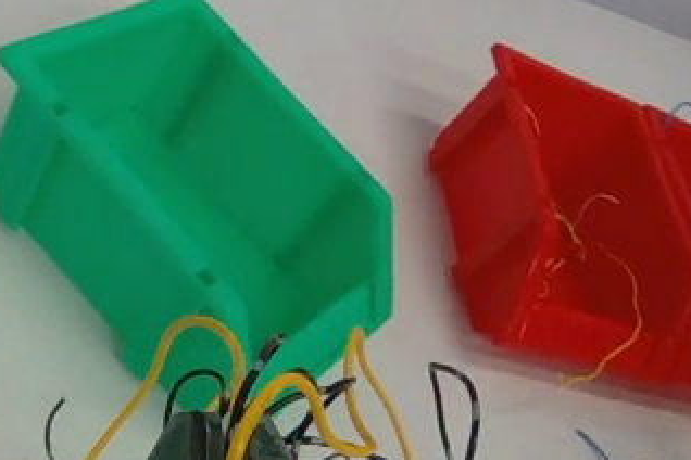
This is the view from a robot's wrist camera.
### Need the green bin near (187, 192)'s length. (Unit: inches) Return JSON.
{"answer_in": 7.3}

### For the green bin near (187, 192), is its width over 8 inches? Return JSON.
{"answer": false}

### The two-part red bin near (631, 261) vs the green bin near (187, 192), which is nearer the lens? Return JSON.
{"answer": "green bin"}

